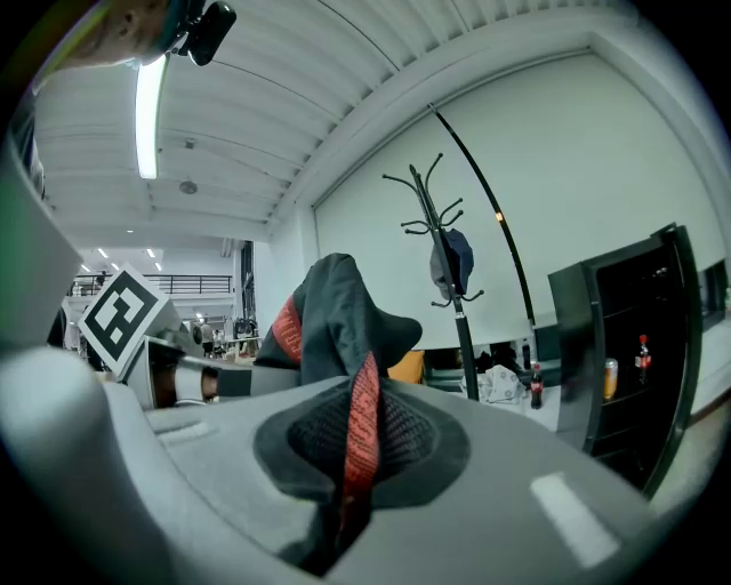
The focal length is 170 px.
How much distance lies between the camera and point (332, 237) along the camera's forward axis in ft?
5.87

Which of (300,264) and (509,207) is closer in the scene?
(509,207)

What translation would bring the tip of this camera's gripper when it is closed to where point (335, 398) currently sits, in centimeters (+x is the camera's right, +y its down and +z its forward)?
(-1.0, 0.3, -2.5)

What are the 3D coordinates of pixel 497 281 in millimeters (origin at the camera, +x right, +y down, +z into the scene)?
(713, -52, 813)

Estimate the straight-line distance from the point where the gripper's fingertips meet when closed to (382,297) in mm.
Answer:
1248

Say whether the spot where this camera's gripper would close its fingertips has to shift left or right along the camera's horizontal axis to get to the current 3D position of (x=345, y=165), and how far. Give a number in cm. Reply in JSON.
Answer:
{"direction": "left", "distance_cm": 21.6}

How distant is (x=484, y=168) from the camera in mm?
809

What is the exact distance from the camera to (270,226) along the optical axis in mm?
2545

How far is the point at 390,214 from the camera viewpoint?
4.241ft

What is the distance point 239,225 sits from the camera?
2.26 metres

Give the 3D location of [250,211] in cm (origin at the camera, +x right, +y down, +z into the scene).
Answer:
(-175.8, -119.9, 218.4)

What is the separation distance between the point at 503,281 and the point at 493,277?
0.183 feet

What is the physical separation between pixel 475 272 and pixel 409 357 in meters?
0.62

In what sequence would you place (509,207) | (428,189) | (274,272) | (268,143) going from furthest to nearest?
(274,272), (268,143), (428,189), (509,207)

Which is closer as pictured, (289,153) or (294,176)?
(289,153)

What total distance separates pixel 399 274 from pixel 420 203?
0.60 meters

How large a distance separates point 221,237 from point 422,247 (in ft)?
9.27

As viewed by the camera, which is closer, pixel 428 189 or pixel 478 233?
pixel 478 233

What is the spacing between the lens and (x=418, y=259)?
1140 mm

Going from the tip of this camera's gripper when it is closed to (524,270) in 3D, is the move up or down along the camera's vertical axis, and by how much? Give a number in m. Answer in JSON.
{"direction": "up", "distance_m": 0.163}

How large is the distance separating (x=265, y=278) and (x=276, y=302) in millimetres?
743

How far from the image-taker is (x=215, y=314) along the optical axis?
18.389 ft

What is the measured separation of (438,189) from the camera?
3.369 ft

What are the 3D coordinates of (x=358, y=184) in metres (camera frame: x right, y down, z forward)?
(-0.089, -1.050, 1.538)

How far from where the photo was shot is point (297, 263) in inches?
75.26

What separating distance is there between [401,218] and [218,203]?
2.45 meters

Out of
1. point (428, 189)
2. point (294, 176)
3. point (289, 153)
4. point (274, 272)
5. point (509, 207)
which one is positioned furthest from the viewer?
point (274, 272)
